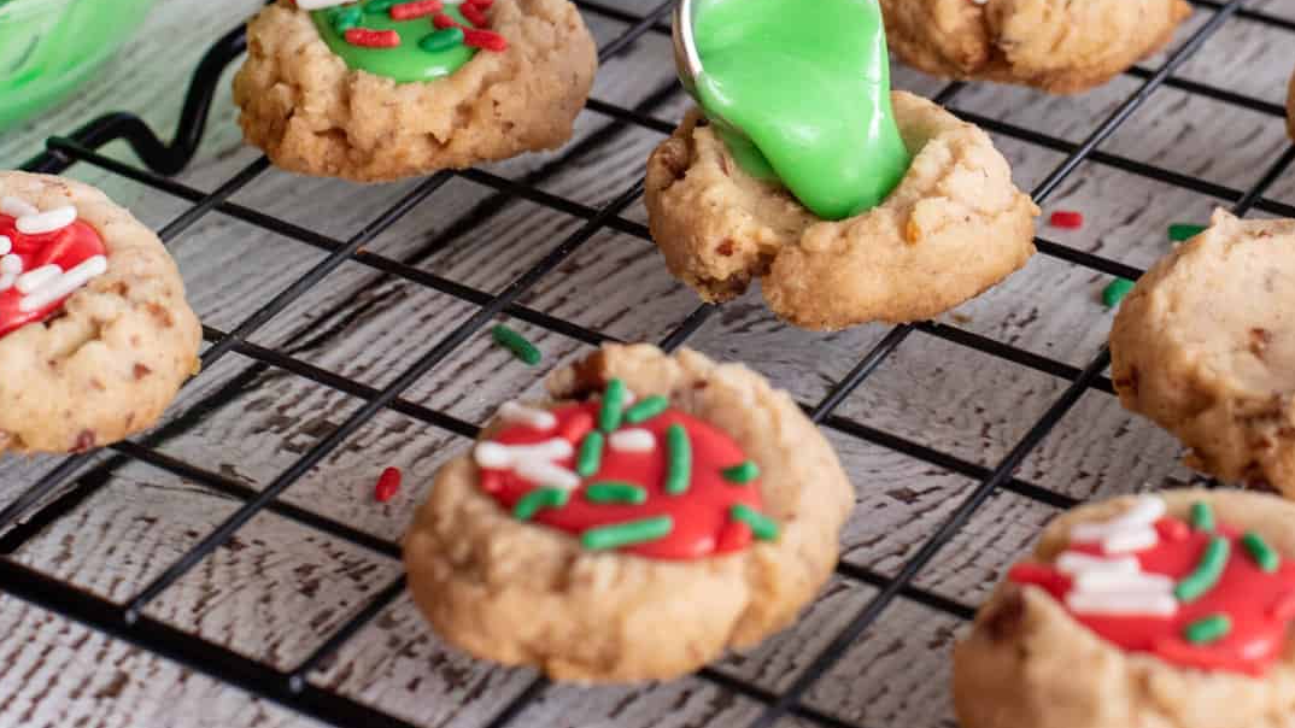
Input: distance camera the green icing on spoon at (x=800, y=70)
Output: 39.7 centimeters or so.
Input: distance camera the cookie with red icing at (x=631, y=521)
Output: 34.5 centimeters or so.
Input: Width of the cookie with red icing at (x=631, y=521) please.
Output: About 4.2 centimeters.
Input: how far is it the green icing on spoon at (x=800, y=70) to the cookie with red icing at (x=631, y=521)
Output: It's about 6.9 centimeters.
